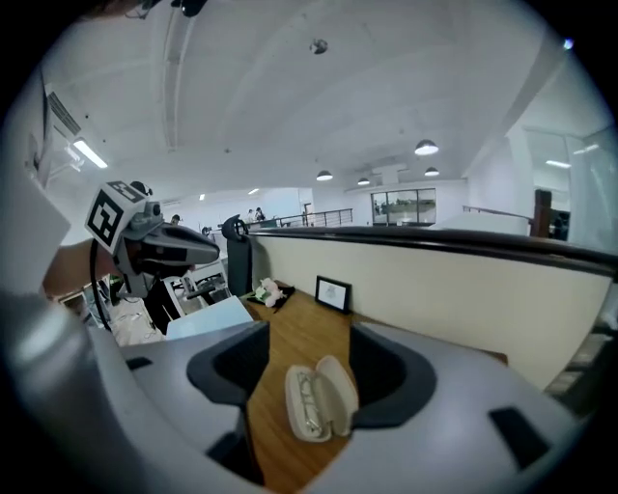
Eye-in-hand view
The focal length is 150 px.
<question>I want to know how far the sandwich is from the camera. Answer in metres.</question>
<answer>Sandwich not found</answer>
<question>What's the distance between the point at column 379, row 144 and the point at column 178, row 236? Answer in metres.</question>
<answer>About 5.79 m</answer>
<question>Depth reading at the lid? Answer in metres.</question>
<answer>About 0.24 m</answer>
